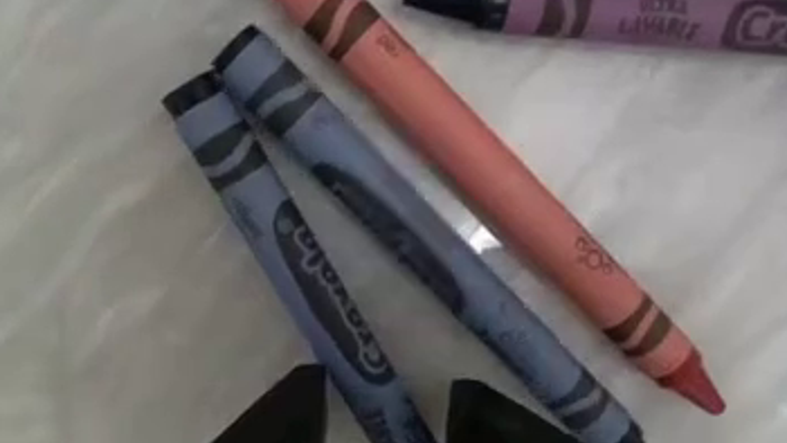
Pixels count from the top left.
**If the photo were cut vertically halfway between the blue crayon at 214,133 and the red crayon at 525,214, would the blue crayon at 214,133 be on the left or right piece?**
Left

**Would a gripper nudging the red crayon at 525,214 straight to the image's closest side edge push it left or right?**
Right

